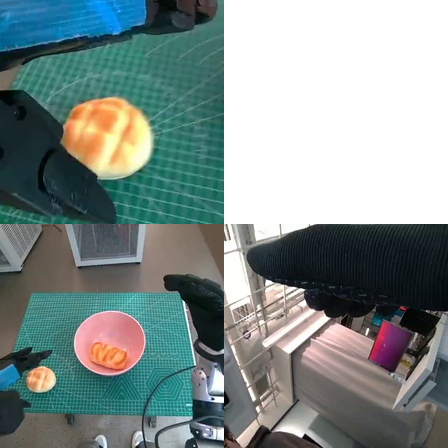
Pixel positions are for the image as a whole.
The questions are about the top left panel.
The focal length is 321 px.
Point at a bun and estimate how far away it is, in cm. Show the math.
Location: (108, 137)
Opposite edges: (76, 107), (144, 166)
Apparent span = √((144 - 76)² + (166 - 107)²) = 90 px
Actual span ≈ 7.8 cm
Distance from the camera = focal length · actual span / apparent span = 321 · 7.8 / 90 = 27.8 cm
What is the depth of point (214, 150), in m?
0.297
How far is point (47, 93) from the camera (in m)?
0.336
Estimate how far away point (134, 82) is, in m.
0.342
